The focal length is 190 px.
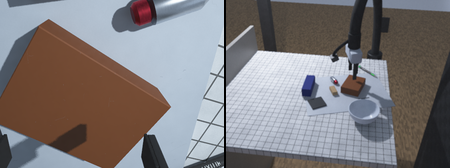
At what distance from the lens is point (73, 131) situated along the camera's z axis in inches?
6.05

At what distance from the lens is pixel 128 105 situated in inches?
5.85

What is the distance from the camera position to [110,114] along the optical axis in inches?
5.91

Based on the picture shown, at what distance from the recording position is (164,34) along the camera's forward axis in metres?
0.16

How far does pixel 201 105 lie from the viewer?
20.4 cm

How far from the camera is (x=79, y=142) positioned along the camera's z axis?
15.9 centimetres

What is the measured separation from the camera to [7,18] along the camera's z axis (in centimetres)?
14.0

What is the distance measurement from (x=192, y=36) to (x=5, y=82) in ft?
0.57

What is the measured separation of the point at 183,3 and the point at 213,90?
4.21 inches

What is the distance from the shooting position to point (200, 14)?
0.16 m

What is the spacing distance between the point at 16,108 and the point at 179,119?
0.530 feet

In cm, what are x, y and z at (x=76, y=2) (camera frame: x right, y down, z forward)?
(-2.8, -6.4, 14.1)

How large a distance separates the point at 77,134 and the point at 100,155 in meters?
0.03

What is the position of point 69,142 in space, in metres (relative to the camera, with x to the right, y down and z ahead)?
(-0.037, 0.050, 0.159)

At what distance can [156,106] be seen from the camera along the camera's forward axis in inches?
5.98

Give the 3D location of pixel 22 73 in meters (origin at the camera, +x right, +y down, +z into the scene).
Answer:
(-0.063, -0.007, 0.126)

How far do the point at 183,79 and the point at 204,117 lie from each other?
0.06 meters
